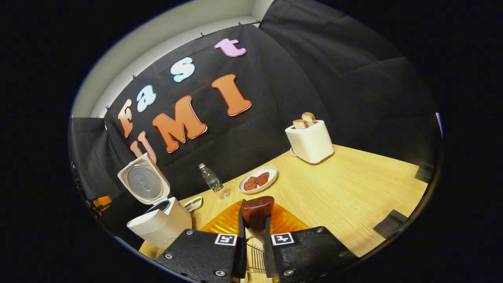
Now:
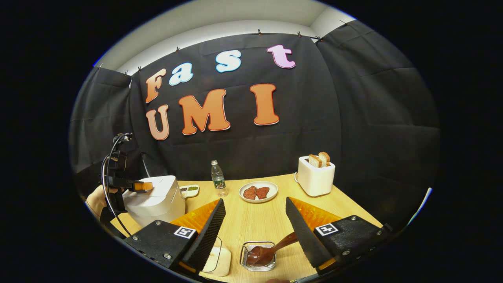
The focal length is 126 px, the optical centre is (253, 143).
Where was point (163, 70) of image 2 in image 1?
[128, 100]
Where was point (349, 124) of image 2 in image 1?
[322, 84]
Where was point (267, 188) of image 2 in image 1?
[266, 173]
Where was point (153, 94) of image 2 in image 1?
[128, 126]
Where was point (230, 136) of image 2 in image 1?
[212, 137]
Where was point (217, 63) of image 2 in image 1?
[174, 75]
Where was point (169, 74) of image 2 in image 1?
[134, 102]
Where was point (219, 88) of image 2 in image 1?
[184, 96]
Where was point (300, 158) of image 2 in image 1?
[286, 130]
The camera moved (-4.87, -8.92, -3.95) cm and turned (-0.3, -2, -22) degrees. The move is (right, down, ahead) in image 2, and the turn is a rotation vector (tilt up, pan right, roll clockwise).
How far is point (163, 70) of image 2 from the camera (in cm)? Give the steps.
Same point in image 1: (128, 100)
Lens distortion: too large to triangulate
Estimated depth: about 71.1 cm
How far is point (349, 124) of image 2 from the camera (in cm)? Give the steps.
Same point in image 1: (322, 84)
Lens distortion: too large to triangulate
Estimated depth: about 67.2 cm
